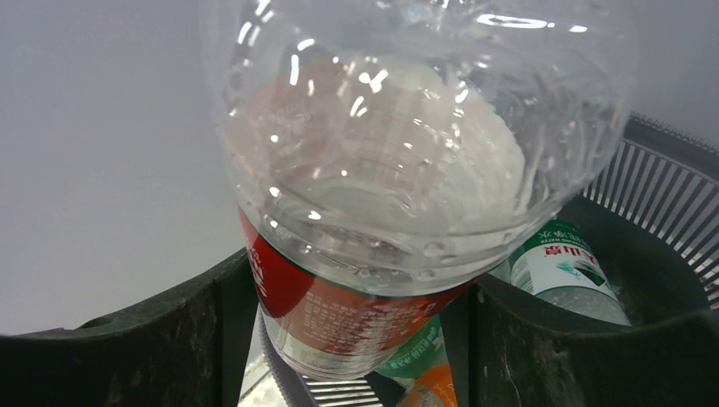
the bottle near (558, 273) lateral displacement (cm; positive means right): 13.6
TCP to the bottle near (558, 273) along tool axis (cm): 3.7
